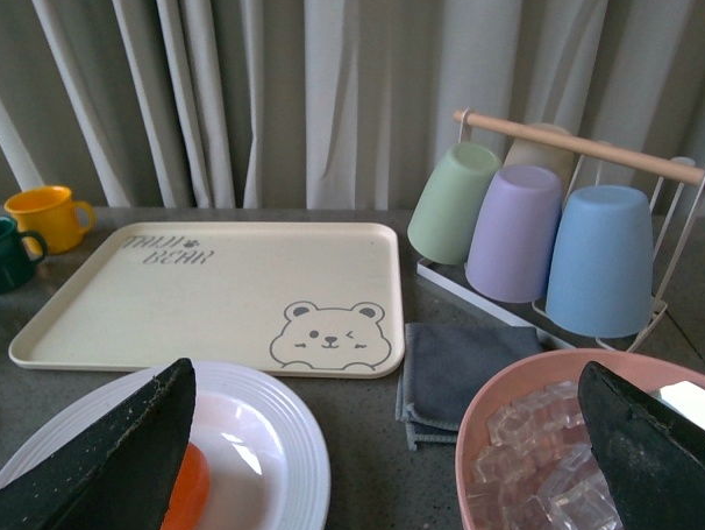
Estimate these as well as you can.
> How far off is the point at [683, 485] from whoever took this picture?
Around 73 millimetres
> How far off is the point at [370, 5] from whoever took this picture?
Around 524 millimetres
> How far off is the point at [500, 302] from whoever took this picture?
Around 476 millimetres
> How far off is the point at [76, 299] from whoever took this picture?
Around 515 millimetres
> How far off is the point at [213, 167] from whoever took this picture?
Around 664 millimetres
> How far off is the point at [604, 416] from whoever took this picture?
Around 91 millimetres
